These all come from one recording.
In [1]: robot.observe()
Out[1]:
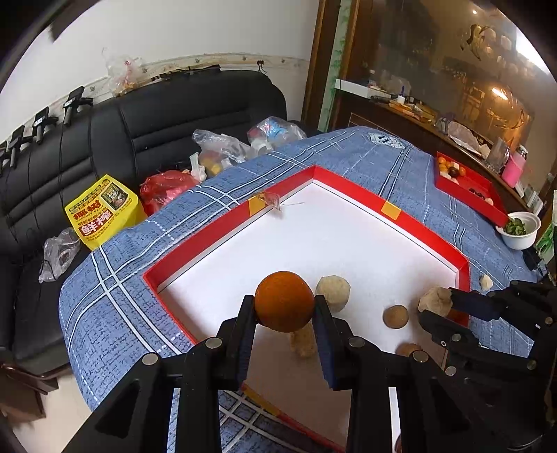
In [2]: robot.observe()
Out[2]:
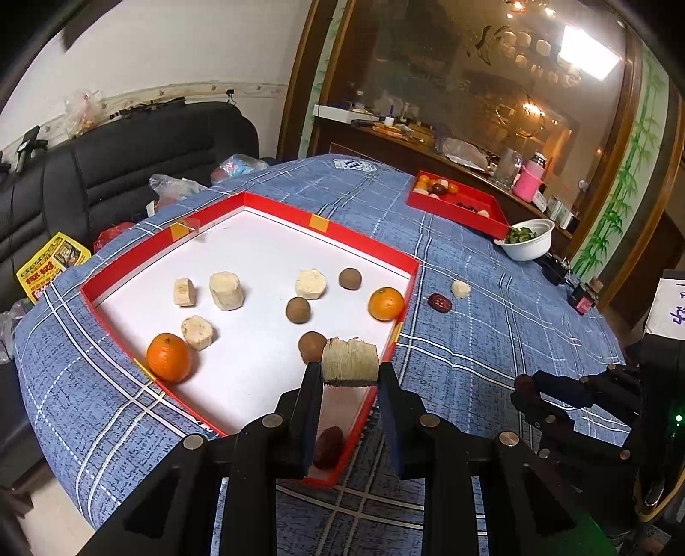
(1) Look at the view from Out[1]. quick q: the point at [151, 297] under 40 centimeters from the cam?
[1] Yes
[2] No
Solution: 1
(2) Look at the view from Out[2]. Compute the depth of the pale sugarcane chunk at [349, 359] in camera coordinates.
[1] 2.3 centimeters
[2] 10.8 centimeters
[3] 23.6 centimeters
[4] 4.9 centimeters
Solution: 2
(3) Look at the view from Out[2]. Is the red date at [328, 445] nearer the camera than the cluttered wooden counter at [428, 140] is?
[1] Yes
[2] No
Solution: 1
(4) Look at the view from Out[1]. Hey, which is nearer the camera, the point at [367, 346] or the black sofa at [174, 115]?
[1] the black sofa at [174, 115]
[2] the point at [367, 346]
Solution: 2
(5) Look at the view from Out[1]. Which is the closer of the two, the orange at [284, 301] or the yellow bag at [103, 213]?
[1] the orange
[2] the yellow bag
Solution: 1
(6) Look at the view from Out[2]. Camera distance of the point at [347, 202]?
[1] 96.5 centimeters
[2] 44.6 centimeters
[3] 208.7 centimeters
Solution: 2
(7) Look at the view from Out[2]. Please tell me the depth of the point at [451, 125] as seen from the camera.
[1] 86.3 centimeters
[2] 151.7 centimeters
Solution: 1
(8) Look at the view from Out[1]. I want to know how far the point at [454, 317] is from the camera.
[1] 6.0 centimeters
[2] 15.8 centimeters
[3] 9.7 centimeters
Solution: 2
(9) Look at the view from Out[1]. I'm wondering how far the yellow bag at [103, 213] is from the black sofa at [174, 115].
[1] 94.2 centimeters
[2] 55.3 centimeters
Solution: 2
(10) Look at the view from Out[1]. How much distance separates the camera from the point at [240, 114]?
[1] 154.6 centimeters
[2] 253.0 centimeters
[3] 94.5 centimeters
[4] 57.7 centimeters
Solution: 3
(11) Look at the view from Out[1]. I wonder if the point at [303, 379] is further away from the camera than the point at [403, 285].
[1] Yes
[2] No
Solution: 2
